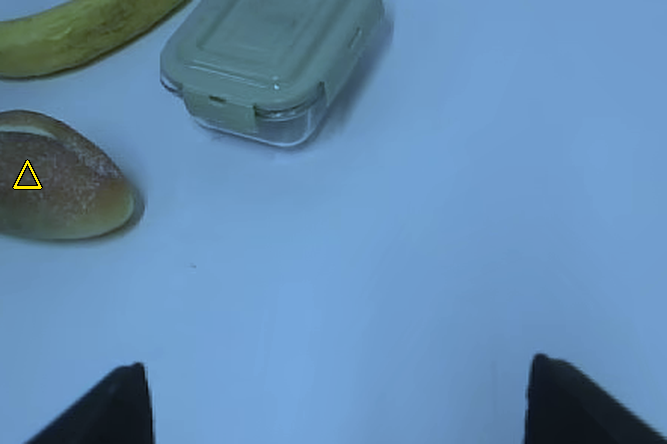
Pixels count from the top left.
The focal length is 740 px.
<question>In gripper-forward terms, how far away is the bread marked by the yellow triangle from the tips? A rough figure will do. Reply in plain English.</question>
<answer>Measured along the approach axis, the fingertips are short of the bread marked by the yellow triangle by 0.27 m.</answer>
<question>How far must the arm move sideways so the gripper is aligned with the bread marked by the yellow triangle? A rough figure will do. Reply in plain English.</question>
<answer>In the left-right direction, the bread marked by the yellow triangle is displaced from the claw by 0.16 m to the left.</answer>
